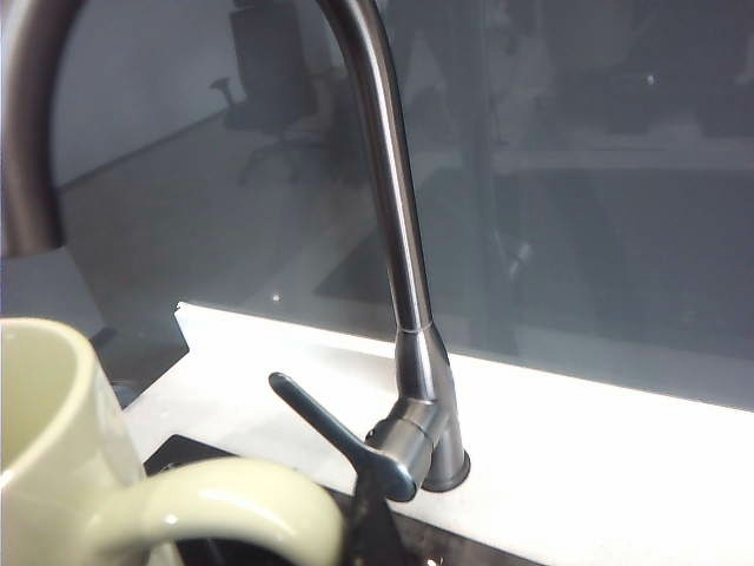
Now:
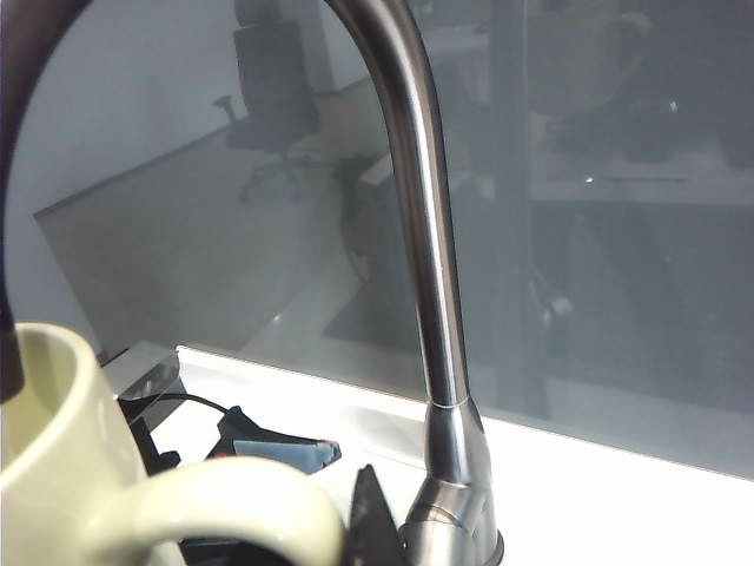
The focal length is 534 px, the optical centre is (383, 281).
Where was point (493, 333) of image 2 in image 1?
[458, 274]
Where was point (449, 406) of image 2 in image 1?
[414, 330]
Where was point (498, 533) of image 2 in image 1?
[465, 454]
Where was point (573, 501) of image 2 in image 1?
[531, 425]
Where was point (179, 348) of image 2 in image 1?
[180, 305]
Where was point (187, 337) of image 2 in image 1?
[189, 296]
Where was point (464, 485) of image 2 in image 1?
[430, 401]
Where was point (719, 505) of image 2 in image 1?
[654, 419]
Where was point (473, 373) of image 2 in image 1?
[443, 313]
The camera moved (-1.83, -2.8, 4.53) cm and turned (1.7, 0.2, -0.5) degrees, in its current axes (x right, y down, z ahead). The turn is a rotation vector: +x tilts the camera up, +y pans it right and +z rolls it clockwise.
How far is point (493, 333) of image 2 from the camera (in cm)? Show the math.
In image 1: (458, 274)
Lens distortion: small
Corrected for the turn = (458, 274) rotated by (-1.7, -0.2, 0.5) degrees = (456, 290)
Disparity in y = 290 - 333 = -43 px
Pixels from centre = 290 - 281 = 9 px
Depth = (focal length × move down - pixels from centre × move ahead) / disparity = (534 × (-2.8) - 9 × 4.53) / (-43) = (-1495.2 - 40.77) / (-43) = -1535.97 / (-43) = 35.7 cm
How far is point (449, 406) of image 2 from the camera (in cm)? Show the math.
In image 1: (414, 330)
Lens distortion: small
Corrected for the turn = (414, 330) rotated by (-1.7, -0.2, 0.5) degrees = (412, 346)
Disparity in y = 346 - 406 = -60 px
Pixels from centre = 346 - 281 = 65 px
Depth = (focal length × move down - pixels from centre × move ahead) / disparity = (534 × (-2.8) - 65 × 4.53) / (-60) = (-1495.2 - 294.45) / (-60) = -1789.65 / (-60) = 29.8 cm
